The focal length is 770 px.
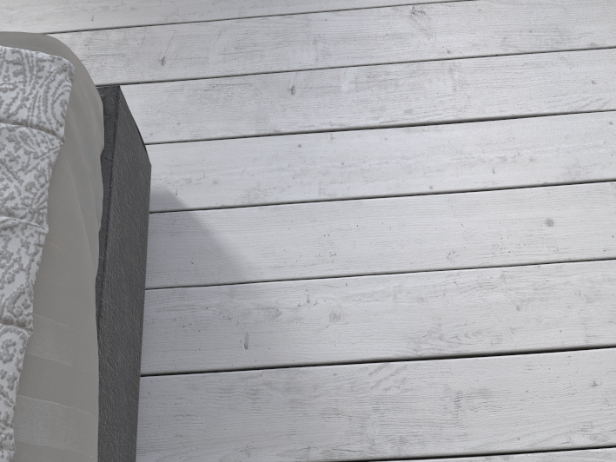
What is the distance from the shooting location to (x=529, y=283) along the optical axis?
150cm

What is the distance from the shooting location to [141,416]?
141 centimetres

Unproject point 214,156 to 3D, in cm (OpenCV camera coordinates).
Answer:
(-20, -16, 166)

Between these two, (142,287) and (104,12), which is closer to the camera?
(142,287)

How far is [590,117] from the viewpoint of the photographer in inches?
65.7

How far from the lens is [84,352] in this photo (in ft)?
3.28

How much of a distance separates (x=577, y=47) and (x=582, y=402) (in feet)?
2.68

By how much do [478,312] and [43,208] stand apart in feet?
2.76

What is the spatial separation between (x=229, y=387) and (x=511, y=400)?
0.51 meters

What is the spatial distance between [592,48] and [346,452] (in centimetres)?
106

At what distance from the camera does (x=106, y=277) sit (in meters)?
1.21

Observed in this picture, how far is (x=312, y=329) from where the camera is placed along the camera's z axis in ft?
4.83

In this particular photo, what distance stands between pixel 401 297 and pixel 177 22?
2.88 ft

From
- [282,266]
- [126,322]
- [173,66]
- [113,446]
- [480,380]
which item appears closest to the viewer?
[113,446]

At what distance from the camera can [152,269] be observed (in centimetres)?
154

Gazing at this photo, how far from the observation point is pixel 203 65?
1776mm

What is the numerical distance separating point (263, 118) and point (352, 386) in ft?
2.05

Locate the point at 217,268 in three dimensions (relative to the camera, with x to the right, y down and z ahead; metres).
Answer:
(-0.18, 0.08, 1.54)

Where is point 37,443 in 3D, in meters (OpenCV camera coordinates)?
(-0.31, 0.25, 0.90)

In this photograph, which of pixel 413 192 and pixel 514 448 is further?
pixel 413 192

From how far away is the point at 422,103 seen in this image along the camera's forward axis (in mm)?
1701

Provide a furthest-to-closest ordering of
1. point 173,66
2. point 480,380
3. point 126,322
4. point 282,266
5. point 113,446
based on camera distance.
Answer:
point 173,66 > point 282,266 > point 480,380 > point 126,322 > point 113,446

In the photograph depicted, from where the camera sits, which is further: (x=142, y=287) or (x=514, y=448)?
(x=142, y=287)
